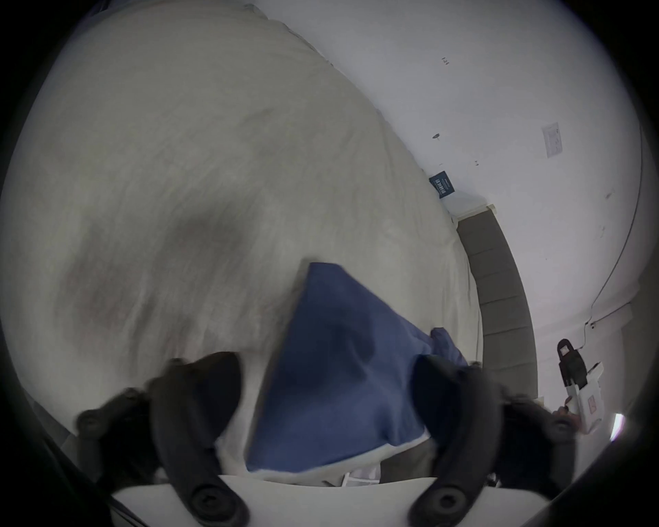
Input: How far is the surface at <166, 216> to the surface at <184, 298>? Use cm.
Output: From the surface at <166, 216> to the surface at <184, 298> it is 5.1 centimetres.
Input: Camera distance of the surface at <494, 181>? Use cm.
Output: The camera is separated from the surface at <494, 181> by 88.9 centimetres.
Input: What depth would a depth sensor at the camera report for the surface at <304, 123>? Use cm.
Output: The surface at <304, 123> is at a depth of 21.3 centimetres.
